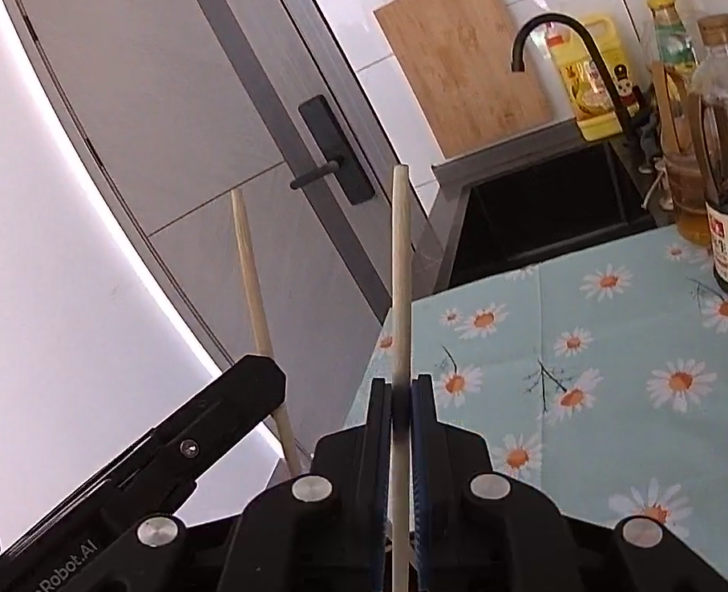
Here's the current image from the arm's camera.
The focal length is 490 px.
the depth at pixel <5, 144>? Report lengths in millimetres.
1157 millimetres.

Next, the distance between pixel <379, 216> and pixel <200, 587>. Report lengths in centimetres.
About 117.2 centimetres, straight-line.

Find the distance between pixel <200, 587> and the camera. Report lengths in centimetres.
Approximately 6.8 centimetres.

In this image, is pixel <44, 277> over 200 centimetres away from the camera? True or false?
False.

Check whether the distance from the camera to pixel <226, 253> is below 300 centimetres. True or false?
True.

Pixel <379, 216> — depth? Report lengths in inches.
Approximately 47.7 inches.

